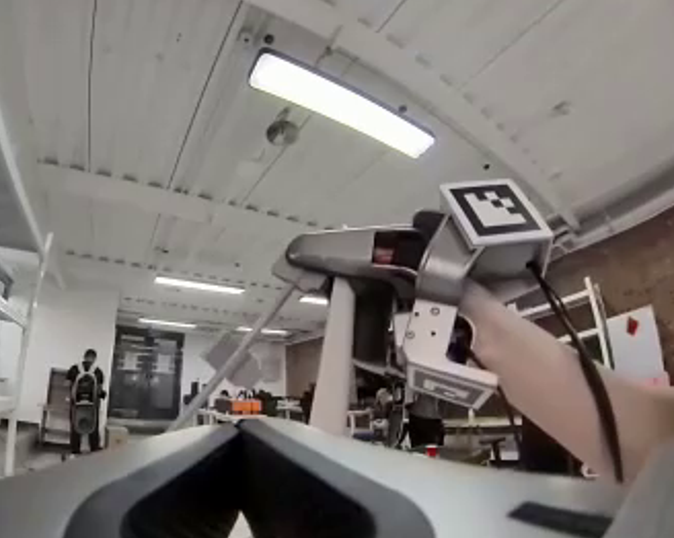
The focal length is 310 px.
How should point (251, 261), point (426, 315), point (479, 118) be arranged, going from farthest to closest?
1. point (251, 261)
2. point (479, 118)
3. point (426, 315)

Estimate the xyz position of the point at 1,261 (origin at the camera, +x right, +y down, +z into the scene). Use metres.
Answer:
(-1.410, -0.044, 0.817)

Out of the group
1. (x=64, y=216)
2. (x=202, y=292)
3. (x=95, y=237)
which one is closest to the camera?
(x=64, y=216)

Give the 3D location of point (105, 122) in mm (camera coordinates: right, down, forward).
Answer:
(-1473, -1046, 1582)

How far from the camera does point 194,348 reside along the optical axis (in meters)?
4.425

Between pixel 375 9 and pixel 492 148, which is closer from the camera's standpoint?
pixel 375 9

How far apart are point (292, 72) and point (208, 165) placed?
1237 millimetres

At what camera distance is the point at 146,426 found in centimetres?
361.4

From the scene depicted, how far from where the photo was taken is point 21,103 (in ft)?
3.800

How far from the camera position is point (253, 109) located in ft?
6.072

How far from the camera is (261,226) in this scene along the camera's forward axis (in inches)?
115.48

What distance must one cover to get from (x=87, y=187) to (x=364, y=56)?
7.419ft

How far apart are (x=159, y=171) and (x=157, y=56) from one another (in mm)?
1051

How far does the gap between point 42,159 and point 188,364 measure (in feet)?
11.891

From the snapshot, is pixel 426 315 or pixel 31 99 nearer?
pixel 426 315

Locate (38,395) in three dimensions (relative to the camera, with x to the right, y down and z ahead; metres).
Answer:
(-3.956, 1.833, 2.747)

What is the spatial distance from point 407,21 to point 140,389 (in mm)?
5008

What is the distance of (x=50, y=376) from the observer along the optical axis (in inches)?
114.78

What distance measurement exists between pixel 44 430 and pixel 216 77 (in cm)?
472.1

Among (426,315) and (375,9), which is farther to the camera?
(375,9)

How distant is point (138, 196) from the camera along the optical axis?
2217 millimetres

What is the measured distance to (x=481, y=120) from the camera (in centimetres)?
206.2

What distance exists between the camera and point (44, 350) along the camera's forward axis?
2955mm
